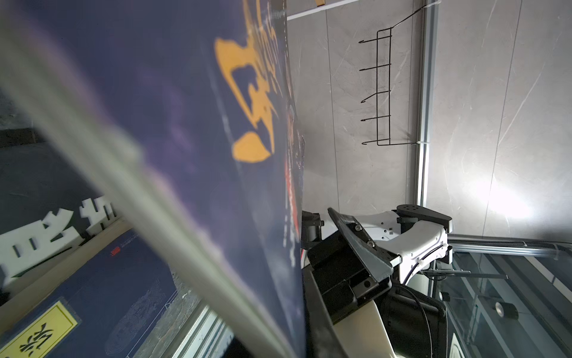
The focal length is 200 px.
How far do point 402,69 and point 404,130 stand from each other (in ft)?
0.597

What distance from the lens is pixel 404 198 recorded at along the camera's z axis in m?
0.762

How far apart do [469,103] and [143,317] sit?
0.887 meters

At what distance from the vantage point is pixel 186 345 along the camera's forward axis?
0.283 m

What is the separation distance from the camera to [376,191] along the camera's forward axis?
0.786 m

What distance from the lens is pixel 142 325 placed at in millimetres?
215

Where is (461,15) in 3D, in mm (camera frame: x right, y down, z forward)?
(491, -405, 554)

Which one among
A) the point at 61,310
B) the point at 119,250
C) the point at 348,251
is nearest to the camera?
the point at 61,310

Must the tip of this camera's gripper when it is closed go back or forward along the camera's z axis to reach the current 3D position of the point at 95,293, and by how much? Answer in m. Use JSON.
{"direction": "forward", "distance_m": 0.067}

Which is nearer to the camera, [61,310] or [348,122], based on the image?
[61,310]

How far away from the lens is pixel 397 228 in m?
0.482

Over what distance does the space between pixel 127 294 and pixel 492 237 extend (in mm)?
1029

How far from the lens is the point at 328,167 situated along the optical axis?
81.5 centimetres

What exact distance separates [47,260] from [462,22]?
90.7 cm

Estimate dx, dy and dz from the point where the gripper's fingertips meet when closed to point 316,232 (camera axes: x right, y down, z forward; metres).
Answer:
(0.080, 0.095, 0.416)

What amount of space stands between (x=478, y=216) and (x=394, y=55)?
0.596m

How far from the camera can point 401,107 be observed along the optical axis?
2.193 ft

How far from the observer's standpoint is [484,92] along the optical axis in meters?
0.592

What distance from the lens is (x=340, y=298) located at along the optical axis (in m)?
0.190

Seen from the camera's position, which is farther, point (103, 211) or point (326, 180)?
point (326, 180)

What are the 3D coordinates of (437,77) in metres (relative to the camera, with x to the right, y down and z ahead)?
(0.466, -0.269, 0.612)

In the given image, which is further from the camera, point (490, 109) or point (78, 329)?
point (490, 109)

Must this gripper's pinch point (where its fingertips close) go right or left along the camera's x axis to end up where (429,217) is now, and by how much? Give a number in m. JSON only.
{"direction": "right", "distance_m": 0.316}

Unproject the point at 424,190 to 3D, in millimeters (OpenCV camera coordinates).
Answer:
(495, 63, 712)

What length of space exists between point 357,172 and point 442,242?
413mm

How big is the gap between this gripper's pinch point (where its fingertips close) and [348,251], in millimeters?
143

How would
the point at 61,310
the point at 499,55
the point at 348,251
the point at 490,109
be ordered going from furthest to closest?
1. the point at 490,109
2. the point at 499,55
3. the point at 348,251
4. the point at 61,310
